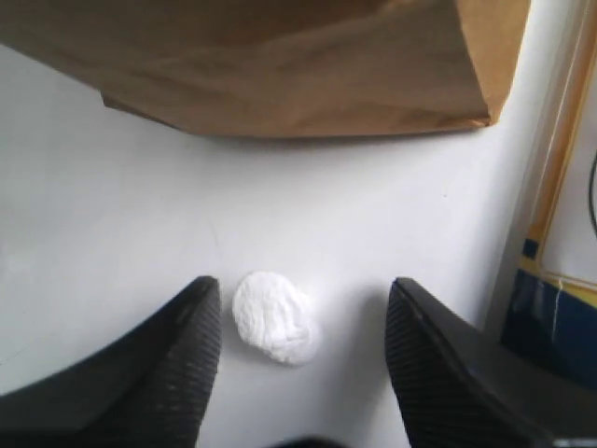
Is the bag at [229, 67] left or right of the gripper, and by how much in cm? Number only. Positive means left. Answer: 1.5
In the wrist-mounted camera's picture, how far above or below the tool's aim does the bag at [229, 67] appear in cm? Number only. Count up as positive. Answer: 6.8
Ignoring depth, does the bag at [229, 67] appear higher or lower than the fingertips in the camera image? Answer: higher
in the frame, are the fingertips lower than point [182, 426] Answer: no
